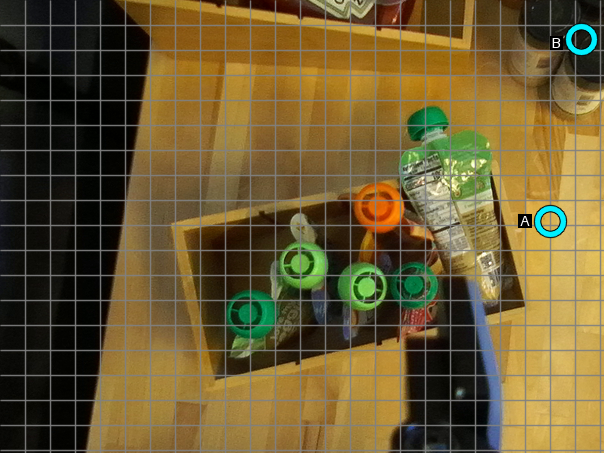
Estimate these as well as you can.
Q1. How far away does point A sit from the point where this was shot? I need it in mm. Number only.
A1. 621

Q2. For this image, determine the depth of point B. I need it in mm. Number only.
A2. 531

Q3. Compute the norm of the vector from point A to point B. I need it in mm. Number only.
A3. 161

